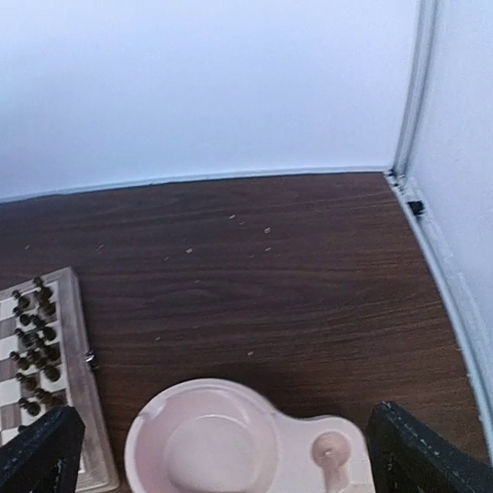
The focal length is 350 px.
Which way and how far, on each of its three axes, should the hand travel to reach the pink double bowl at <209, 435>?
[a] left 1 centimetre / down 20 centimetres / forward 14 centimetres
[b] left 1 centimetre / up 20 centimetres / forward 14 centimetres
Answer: a
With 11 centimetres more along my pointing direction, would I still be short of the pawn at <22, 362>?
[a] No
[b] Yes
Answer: b
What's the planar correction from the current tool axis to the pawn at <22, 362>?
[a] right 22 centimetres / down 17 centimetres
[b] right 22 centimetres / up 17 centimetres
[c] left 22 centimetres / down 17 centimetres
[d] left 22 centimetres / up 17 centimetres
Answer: c
